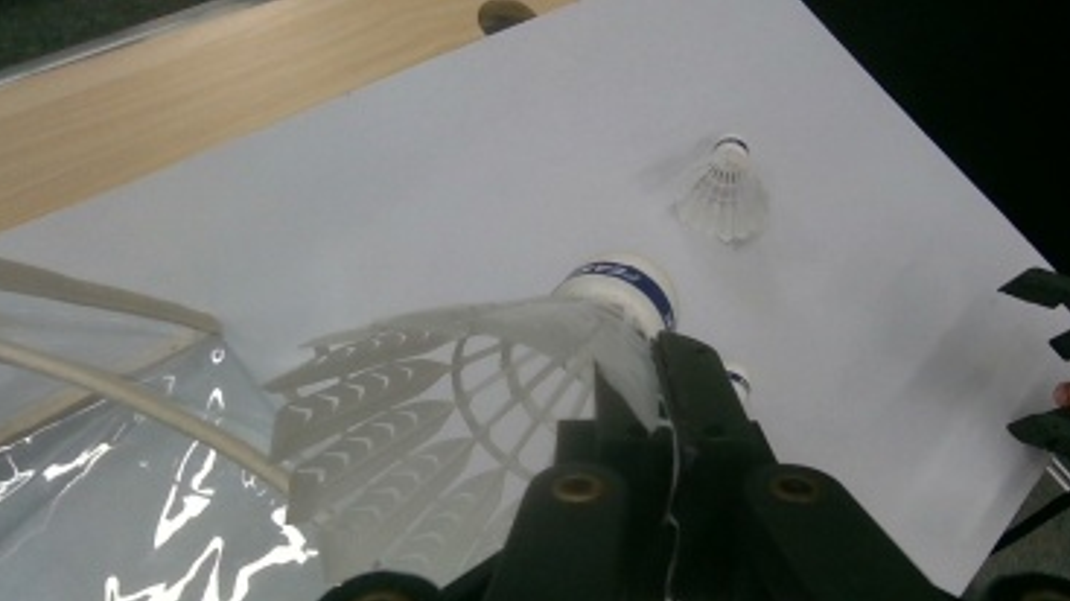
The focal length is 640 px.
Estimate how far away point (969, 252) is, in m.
0.52
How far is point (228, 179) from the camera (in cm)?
35.9
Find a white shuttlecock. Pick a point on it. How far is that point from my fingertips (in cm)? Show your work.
Where the fingertips would meet: pixel (643, 389), depth ≈ 11.4 cm
White shuttlecock: pixel (724, 199), depth ≈ 45.7 cm
Ahead = object depth - fingertip depth = 45.7 - 11.4 = 34.3 cm
Right of the fingertips ≈ 8.8 cm
Down from the fingertips ≈ -11.4 cm
Distance = √(ahead² + right² + down²) = √(34.3² + 8.8² + (-11.4)²) = 37.2 cm
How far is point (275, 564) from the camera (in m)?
0.30
